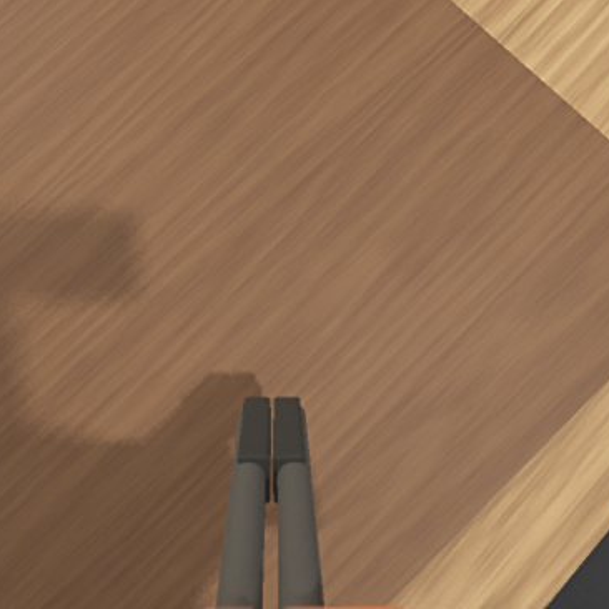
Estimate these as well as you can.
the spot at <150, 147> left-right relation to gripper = left
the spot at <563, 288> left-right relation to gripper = right
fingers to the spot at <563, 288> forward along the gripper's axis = 42 mm
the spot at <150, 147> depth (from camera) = 187 mm
